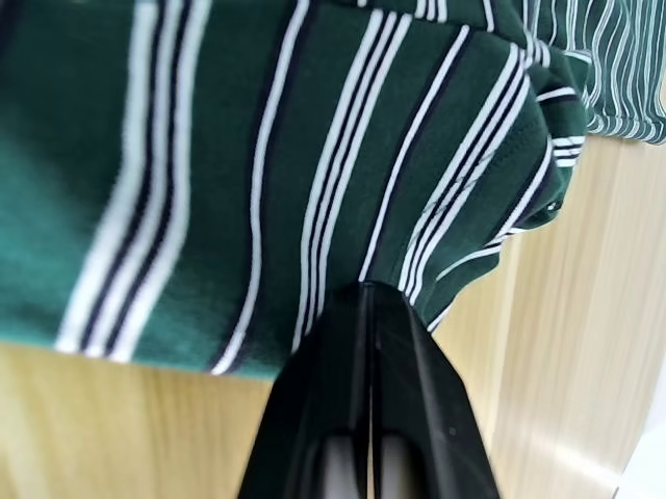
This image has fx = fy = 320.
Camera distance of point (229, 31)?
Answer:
0.063 m, roughly.
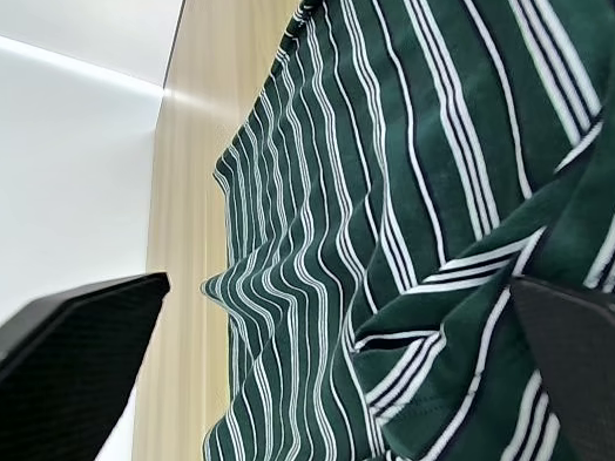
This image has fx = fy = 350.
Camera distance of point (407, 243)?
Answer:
0.139 m, roughly.
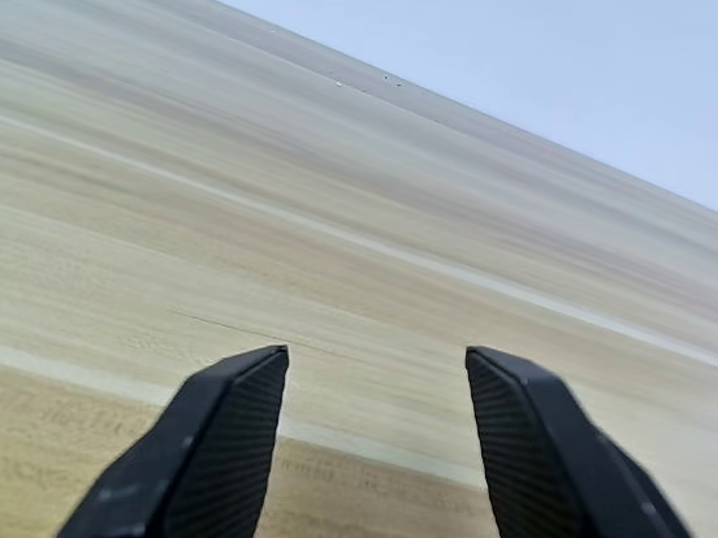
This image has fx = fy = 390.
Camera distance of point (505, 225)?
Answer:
0.300 m, roughly.
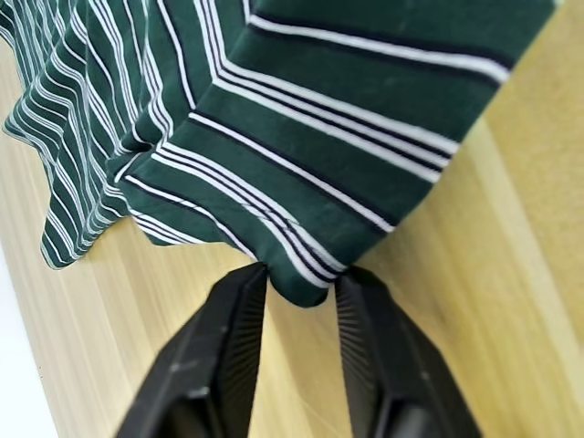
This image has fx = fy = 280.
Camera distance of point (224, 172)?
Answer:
0.101 m, roughly.
